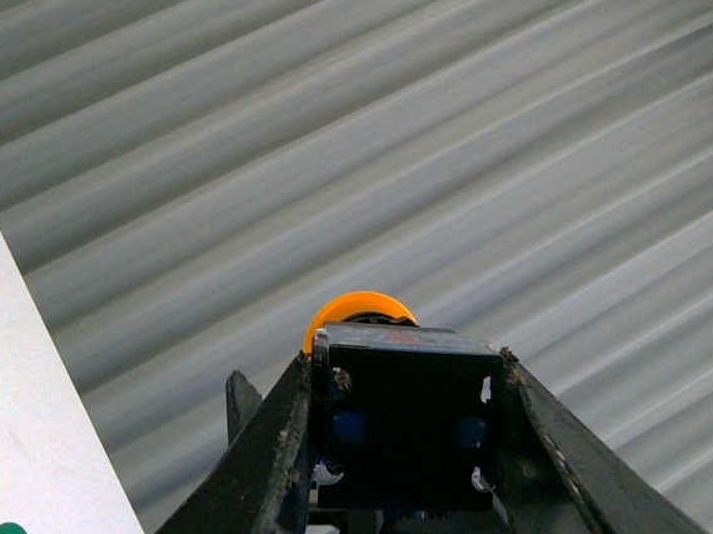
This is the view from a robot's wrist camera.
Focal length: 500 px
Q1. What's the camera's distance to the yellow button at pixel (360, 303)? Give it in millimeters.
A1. 170

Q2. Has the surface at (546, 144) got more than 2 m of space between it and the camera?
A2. No.

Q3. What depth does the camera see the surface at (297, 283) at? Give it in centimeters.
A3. 98

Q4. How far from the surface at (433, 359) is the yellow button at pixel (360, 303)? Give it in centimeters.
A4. 8

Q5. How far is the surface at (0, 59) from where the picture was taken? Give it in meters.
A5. 1.12

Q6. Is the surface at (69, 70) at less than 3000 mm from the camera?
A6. Yes.

